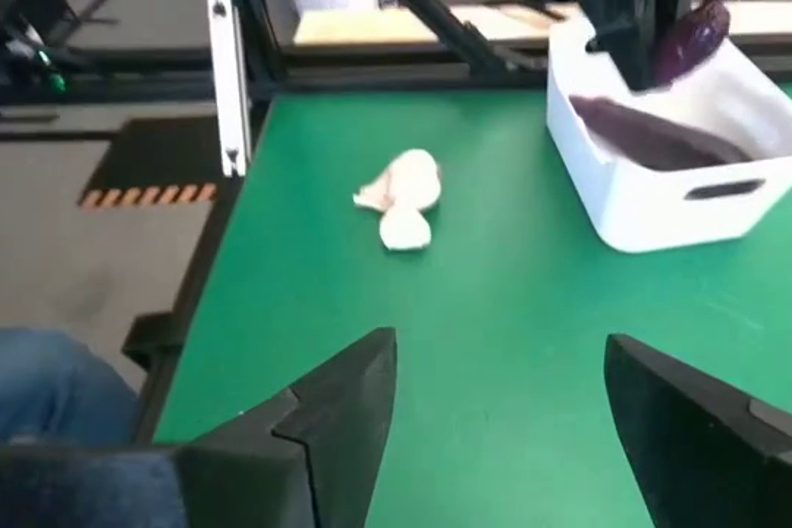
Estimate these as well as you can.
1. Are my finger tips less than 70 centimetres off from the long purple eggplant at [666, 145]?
yes
